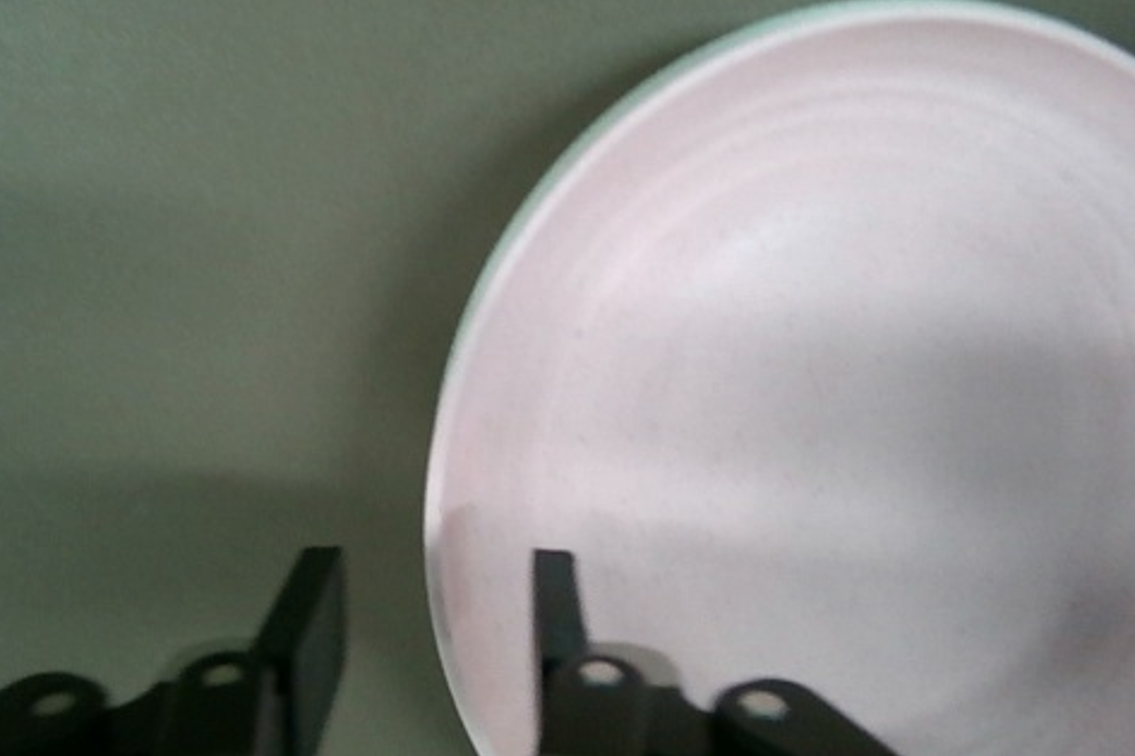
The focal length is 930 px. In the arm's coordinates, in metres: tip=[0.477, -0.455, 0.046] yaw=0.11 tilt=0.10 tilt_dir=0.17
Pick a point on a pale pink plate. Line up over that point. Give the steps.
Pale pink plate: at (855, 349)
Going straight down, the gripper lands at: (431, 612)
Offset right in the image ≈ 0.095 m
Offset up in the image ≈ 0.044 m
Image right, in the arm's axes = (cos(yaw), sin(yaw)) = (cos(0.11), sin(0.11)) = (0.994, 0.110)
Image up, in the arm's axes = (-sin(yaw), cos(yaw)) = (-0.110, 0.994)
Move = offset right × image right + offset up × image up = 0.095 × (0.994, 0.110) + 0.044 × (-0.110, 0.994) = (0.090, 0.054) m
Target = tip + move = (0.477, -0.455) + (0.090, 0.054) = (0.567, -0.401) m
Distance to move = √(0.090² + 0.054²) = 0.105 m
Already lined up (within 0.02 m)? 0.105 ≥ 0.02, so no
